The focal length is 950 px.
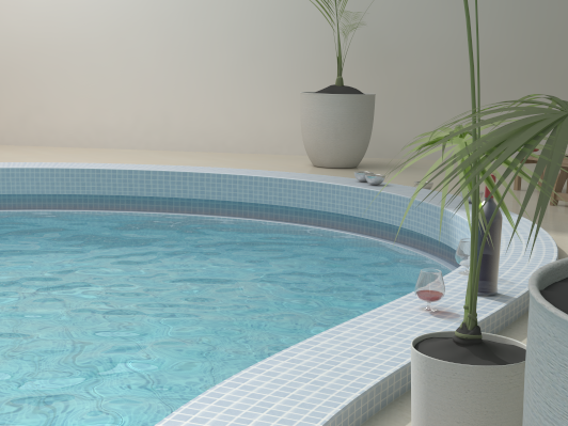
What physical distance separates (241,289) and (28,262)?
1.36 meters

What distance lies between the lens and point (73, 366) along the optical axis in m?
3.56

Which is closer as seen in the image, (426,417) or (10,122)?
(426,417)

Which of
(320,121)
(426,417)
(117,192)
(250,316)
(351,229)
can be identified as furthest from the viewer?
(320,121)

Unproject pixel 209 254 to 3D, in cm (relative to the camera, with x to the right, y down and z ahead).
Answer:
(-45, 25, 573)

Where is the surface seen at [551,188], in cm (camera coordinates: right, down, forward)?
(41, -4, 147)

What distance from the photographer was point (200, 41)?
369 inches

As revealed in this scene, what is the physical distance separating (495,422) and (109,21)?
8.24 meters

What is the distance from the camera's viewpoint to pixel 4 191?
23.4ft

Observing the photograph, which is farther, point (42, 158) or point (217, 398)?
point (42, 158)

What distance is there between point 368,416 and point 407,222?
3692mm

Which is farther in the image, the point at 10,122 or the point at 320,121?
the point at 10,122

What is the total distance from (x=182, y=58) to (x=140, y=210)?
2.58 m

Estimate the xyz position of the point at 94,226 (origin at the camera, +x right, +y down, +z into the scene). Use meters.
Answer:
(-1.32, 0.10, 6.59)

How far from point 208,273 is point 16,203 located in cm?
266

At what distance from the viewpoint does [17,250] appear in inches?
225

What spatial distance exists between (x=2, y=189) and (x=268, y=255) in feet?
8.17

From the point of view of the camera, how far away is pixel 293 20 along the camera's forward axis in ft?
30.3

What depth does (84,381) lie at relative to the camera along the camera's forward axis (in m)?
3.39

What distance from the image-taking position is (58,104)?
9645 mm

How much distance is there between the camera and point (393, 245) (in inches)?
243

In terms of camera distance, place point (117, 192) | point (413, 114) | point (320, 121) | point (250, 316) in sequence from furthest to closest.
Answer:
point (413, 114)
point (320, 121)
point (117, 192)
point (250, 316)

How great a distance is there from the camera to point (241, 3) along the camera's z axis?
30.4ft
